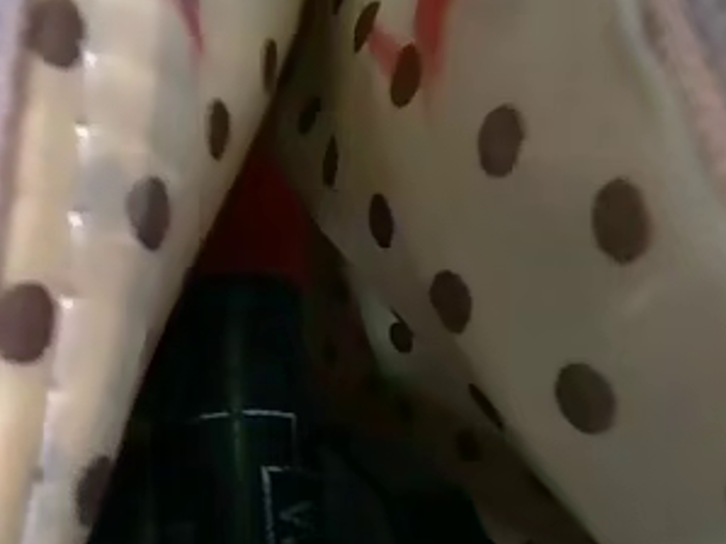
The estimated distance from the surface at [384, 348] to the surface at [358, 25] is 28 mm.
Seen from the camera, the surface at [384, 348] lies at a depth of 87 mm.
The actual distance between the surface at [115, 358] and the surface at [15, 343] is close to 7 mm.
